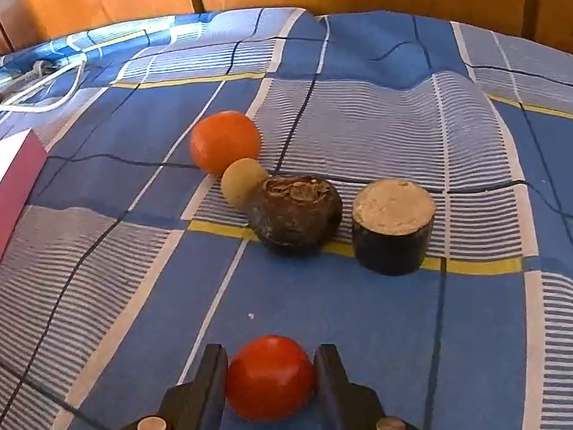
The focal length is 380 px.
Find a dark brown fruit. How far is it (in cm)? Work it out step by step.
Location: (293, 215)
Endpoints: (246, 215), (341, 215)
Apparent size = 341 - 246 = 95 px
Physical size ≈ 4.2 cm
Distance from the camera = focal length · physical size / apparent size = 380 · 4.2 / 95 = 16.8 cm
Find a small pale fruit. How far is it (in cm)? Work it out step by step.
Location: (245, 174)
Endpoints: (226, 200), (256, 161)
Apparent size = √((256 - 226)² + (200 - 161)²) = 49 px
Physical size ≈ 2.5 cm
Distance from the camera = focal length · physical size / apparent size = 380 · 2.5 / 49 = 19.4 cm
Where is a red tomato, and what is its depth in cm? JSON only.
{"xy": [272, 375], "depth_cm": 11.1}
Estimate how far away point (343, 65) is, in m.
0.267
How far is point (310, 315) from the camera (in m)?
0.149
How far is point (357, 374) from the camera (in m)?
0.130
